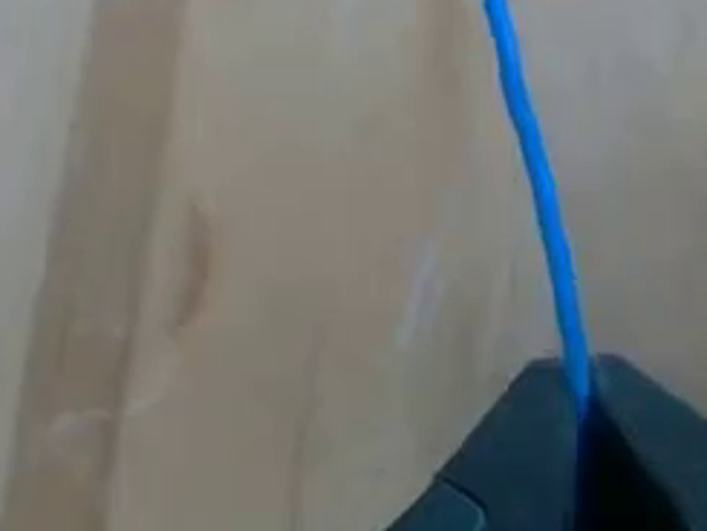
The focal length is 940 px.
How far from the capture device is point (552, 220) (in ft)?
0.38

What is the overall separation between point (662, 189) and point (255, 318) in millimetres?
56

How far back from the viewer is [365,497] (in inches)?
4.86

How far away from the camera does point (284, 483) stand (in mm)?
126

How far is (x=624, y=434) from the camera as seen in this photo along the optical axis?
81mm

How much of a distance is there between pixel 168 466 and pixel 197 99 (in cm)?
5.0

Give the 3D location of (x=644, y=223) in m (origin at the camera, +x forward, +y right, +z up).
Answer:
(0.114, 0.037, 0.005)

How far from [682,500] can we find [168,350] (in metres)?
0.08

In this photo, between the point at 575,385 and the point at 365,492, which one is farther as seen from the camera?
the point at 365,492

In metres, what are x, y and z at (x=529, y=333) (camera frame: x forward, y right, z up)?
(0.118, 0.023, -0.009)

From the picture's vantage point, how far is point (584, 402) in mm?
91

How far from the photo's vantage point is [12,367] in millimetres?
136

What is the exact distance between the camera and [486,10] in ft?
0.39

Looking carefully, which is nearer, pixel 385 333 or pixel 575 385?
pixel 575 385

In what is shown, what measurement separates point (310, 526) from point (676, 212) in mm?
63

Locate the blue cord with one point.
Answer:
(515, 102)

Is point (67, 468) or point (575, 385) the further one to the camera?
point (67, 468)

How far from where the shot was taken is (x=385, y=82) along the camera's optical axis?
0.12 meters
